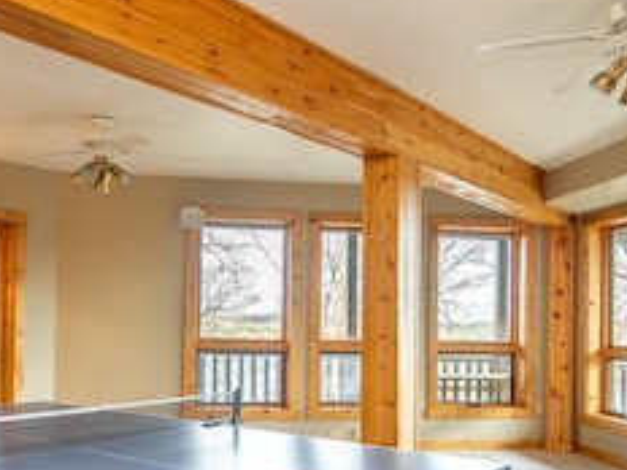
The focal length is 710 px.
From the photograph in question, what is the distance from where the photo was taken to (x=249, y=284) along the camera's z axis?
6843 mm

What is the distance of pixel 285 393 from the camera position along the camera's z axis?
6.69 metres

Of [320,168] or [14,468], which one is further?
[320,168]

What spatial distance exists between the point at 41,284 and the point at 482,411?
433 centimetres

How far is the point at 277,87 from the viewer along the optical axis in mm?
3365

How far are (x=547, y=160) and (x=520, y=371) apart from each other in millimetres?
2166

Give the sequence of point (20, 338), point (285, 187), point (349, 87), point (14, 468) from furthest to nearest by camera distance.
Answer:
point (285, 187), point (20, 338), point (349, 87), point (14, 468)

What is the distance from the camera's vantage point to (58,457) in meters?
2.43

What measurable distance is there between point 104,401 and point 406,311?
3442 millimetres

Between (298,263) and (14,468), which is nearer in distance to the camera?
(14,468)

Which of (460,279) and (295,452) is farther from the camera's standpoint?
(460,279)

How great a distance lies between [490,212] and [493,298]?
0.86 m

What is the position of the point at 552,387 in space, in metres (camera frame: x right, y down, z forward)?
(2.33, 1.52, 6.81)

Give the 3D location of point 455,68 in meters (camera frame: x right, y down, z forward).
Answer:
(0.75, -0.84, 4.01)

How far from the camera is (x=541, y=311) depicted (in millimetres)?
7025

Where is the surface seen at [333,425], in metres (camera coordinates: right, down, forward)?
(0.20, 1.87, 6.66)

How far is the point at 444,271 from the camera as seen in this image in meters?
7.19

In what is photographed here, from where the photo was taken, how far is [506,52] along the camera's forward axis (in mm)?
3021

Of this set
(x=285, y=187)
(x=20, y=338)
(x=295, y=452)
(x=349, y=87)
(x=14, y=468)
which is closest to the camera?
(x=14, y=468)

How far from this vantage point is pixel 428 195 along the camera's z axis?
7211mm

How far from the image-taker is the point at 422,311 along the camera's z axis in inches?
273

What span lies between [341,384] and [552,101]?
3453 millimetres

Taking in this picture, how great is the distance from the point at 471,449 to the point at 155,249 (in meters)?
3.59
